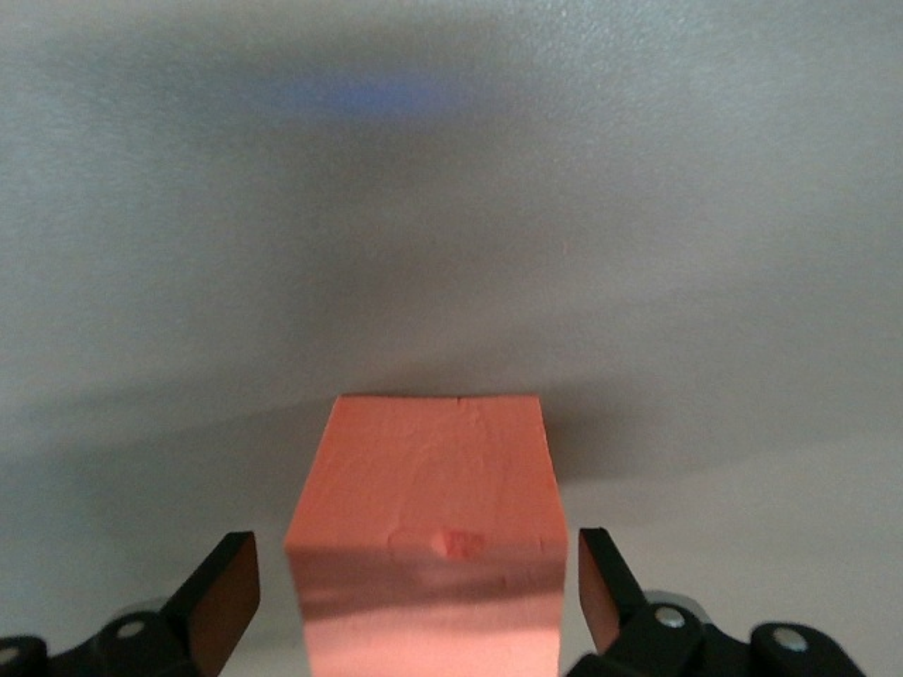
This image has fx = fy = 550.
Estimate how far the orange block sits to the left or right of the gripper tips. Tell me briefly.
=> 0.5 centimetres to the right.
